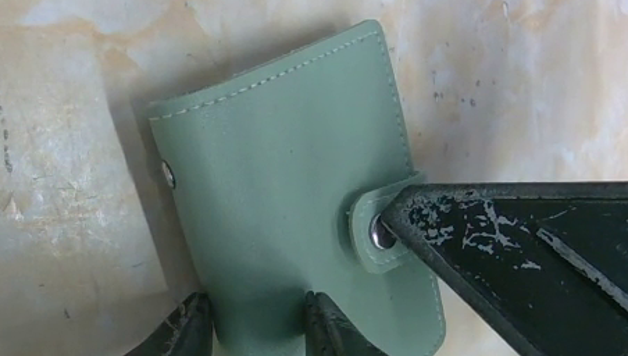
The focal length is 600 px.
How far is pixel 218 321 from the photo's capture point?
144 millimetres

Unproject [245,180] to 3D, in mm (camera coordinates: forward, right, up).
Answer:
(137, -16, -1)

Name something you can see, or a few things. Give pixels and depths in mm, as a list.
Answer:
- snapped-shut card holder (281, 162): 143 mm

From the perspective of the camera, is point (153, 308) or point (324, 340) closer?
point (324, 340)

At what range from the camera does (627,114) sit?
319 millimetres

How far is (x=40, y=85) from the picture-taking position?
0.399 ft

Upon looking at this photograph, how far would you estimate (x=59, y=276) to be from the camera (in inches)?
4.92

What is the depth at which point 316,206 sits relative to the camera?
0.152 meters

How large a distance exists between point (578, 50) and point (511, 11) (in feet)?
0.183

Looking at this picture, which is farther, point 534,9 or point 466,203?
point 534,9

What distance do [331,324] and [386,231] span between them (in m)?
0.051

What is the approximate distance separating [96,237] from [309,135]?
0.184 ft

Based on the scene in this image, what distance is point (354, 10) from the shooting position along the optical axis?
18.3 cm

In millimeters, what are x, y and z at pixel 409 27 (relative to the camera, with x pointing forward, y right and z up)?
(200, 30, 48)

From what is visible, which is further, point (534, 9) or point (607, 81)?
point (607, 81)

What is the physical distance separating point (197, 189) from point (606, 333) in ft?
0.323

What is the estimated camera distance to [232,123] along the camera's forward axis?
0.134 m

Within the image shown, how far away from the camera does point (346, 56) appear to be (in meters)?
0.156
